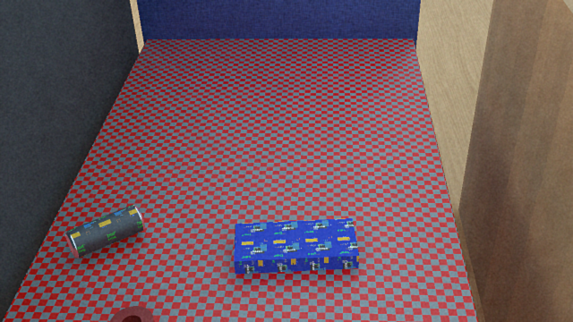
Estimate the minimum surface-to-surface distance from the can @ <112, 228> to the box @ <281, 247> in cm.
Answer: 17.0 cm
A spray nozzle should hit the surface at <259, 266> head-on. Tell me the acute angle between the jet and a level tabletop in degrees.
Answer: 0°
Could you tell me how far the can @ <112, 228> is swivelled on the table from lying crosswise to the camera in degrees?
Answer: 34°
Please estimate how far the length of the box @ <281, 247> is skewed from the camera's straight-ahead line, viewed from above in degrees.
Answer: 89°
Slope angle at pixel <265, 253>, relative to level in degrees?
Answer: 0°
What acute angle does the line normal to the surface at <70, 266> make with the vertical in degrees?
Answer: 0°
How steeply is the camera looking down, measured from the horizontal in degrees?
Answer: 36°
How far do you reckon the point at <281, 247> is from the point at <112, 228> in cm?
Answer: 30.9 cm
